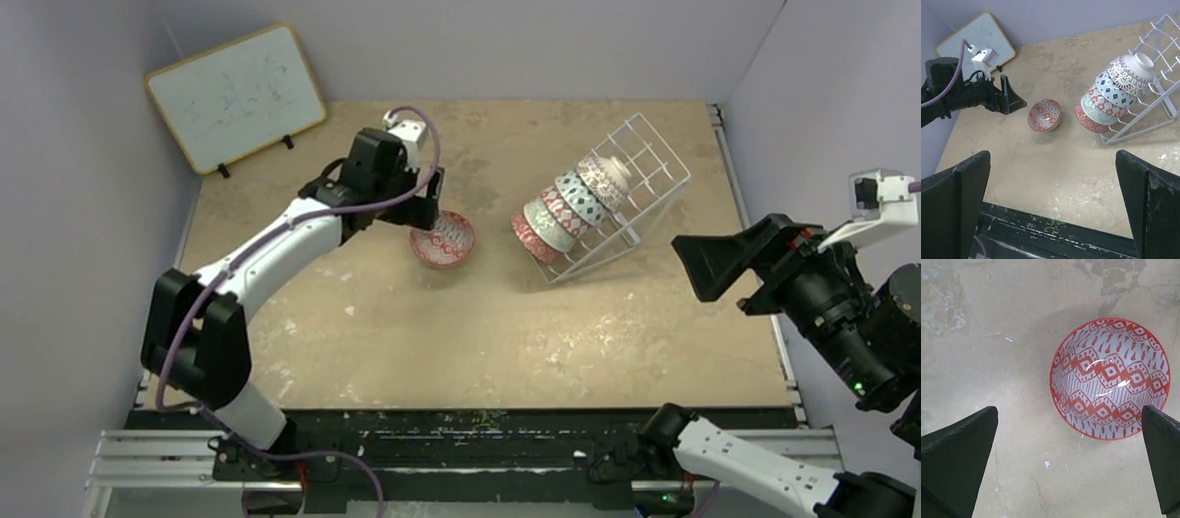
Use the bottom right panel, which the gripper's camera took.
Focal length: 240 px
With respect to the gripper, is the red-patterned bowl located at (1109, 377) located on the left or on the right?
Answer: Easy: right.
